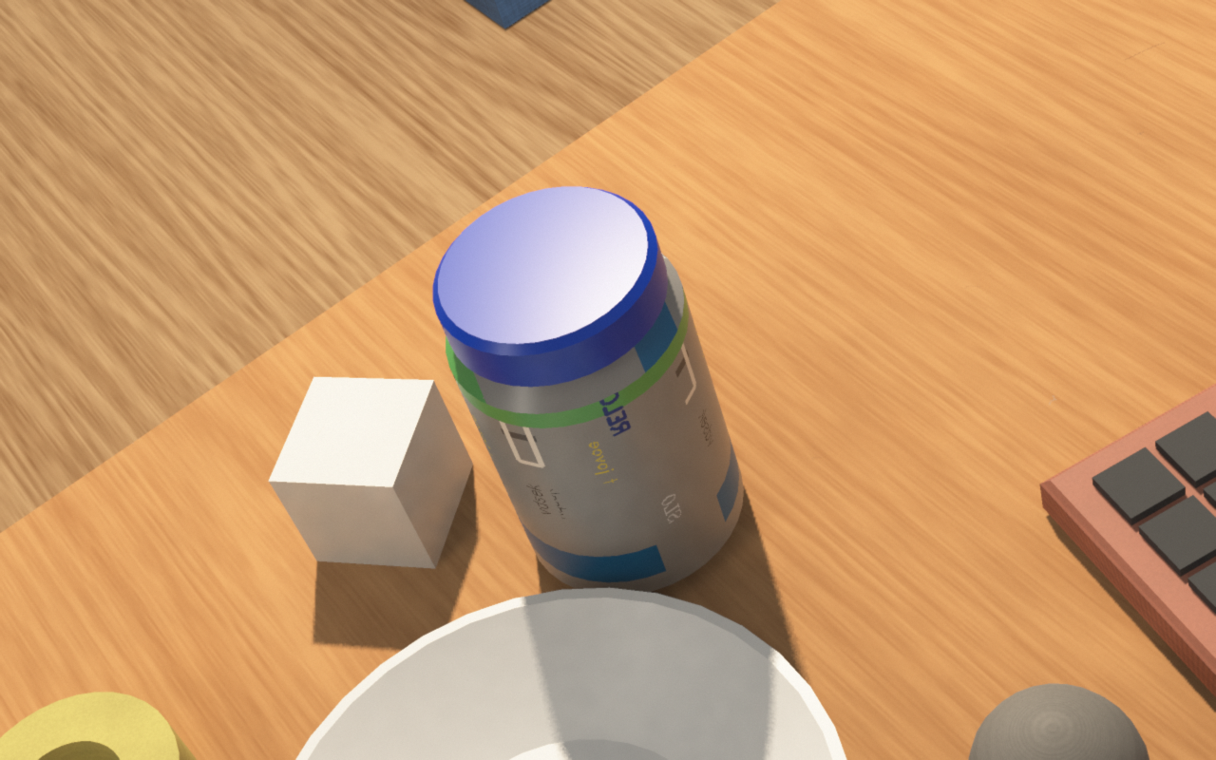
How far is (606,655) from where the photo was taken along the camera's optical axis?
48.5 centimetres

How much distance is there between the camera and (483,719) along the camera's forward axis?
488mm

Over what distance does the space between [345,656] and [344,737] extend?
0.153ft

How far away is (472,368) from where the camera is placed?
457 mm

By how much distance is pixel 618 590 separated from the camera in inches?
19.16

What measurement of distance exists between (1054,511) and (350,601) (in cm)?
19.4

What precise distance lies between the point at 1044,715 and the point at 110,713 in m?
0.243

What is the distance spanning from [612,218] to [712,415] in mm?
60

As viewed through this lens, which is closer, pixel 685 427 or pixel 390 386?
pixel 685 427

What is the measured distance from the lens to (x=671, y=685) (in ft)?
1.567

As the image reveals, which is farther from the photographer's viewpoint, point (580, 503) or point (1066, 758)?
point (580, 503)

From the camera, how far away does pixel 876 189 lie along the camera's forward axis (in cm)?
59.4

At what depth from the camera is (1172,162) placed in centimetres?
57.1

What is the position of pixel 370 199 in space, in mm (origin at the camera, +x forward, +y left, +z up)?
(2005, 248, 188)

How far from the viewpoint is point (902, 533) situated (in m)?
0.507

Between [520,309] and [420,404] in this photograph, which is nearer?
[520,309]

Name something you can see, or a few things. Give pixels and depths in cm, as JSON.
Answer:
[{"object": "jar", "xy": [590, 388], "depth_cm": 45.2}]

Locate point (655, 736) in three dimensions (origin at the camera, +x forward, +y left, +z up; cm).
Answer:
(47.7, -1.2, -8.8)
